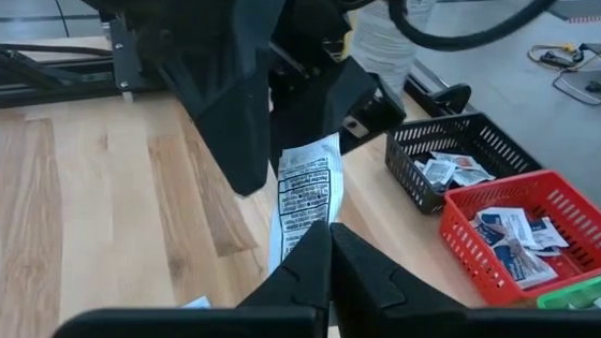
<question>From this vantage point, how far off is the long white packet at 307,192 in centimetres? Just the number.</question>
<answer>12</answer>
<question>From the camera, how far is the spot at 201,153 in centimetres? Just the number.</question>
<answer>42</answer>
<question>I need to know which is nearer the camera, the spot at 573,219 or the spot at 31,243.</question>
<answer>spot at 31,243</answer>
